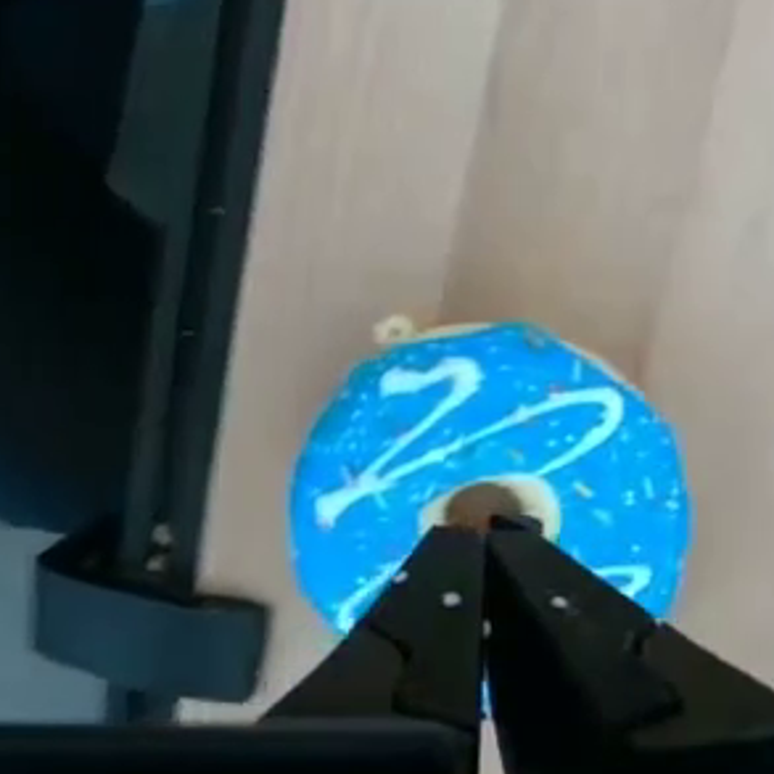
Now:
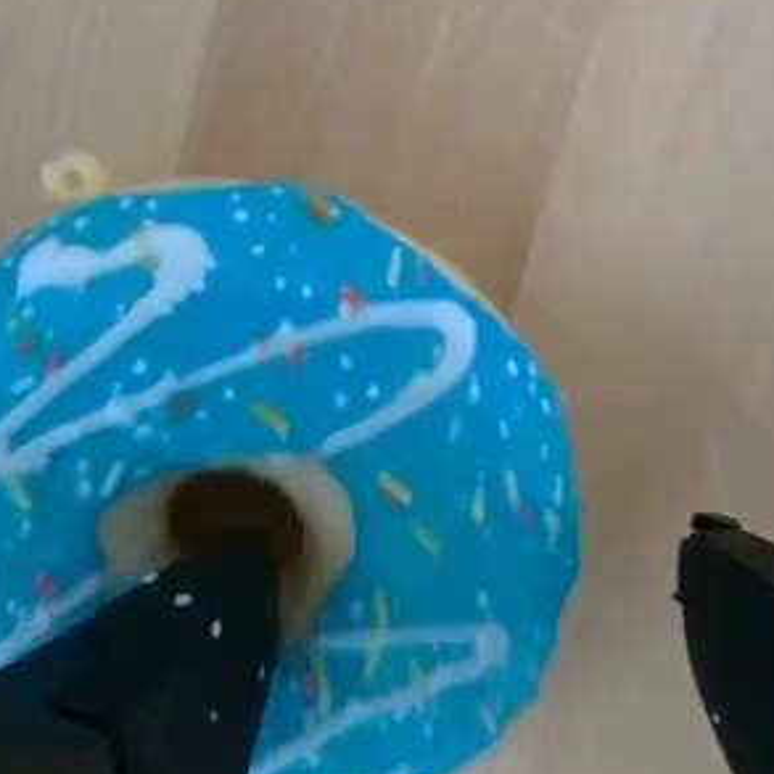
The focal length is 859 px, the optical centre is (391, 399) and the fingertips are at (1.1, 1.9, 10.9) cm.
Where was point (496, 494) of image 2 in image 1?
[640, 491]
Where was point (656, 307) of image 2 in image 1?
[732, 372]
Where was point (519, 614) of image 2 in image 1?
[658, 557]
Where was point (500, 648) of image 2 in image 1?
[647, 577]
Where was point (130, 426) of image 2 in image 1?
[442, 462]
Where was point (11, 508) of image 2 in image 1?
[377, 509]
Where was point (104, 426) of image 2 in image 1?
[428, 463]
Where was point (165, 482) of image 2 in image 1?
[454, 491]
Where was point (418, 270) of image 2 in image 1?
[591, 372]
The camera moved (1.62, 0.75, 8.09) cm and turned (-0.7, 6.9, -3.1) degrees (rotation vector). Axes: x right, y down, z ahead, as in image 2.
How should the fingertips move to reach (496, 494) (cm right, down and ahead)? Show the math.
Match in image 1: (640, 491)
Lens distortion: small, but the parallax is too slight for a reliable depth
Depth by eye ≈ 9.3 cm
Right of the camera = (x - centre x) * depth / focal length = (496 - 391) * 9.3 / 859 = 1.1 cm
Down from the camera = (y - centre y) * depth / focal length = (494 - 399) * 9.3 / 859 = 1.0 cm
From the fingertips = (right, down, depth) - fingertips = (1.1, 1.0, 9.3) - (1.1, 1.9, 10.9) = (0.0, -0.9, -1.6) cm
Is that point where the fingertips would close? maybe
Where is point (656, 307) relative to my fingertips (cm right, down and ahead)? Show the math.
Match in image 1: (732, 372)
Lens distortion: small
Without the rotation = (732, 372) rotated by (0.7, -6.9, 3.1) degrees = (619, 378)
Disparity in y = 378 - 307 = 71 px
Pixels from centre = 378 - 399 = -21 px
Depth = (focal length * move down - pixels from centre * move ahead) / disparity = (859 * 0.75 - (-21) * 8.09) / 71 = (644.25 - (-169.89)) / 71 = 814.14 / 71 = 11.5 cm
Right of the camera = (x - centre x) * depth / focal length = (656 - 391) * 11.5 / 859 = 3.5 cm
Down from the camera = (y - centre y) * depth / focal length = (307 - 399) * 11.5 / 859 = -1.2 cm
From the fingertips = (right, down, depth) - fingertips = (3.5, -1.2, 11.5) - (1.1, 1.9, 10.9) = (2.4, -3.1, 0.6) cm
Is that point where the fingertips would close? no
